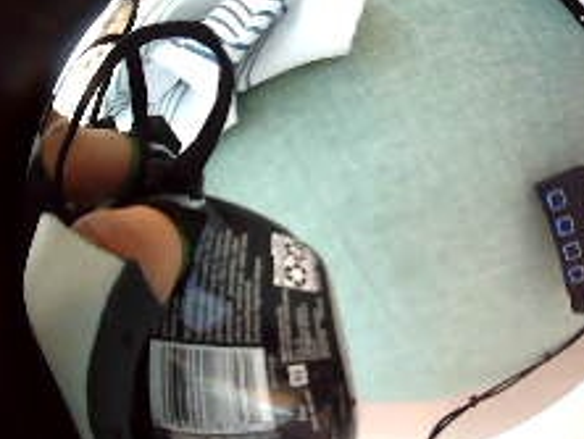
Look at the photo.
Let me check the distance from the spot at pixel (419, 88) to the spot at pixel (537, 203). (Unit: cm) 11.4 cm.
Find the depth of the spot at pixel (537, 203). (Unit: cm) 7.4 cm.
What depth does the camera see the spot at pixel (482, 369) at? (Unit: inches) 5.0 in.
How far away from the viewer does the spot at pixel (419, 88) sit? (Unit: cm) 9.8 cm.
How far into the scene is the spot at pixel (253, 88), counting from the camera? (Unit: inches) 6.0 in.
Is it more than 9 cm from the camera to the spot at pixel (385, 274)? Yep.
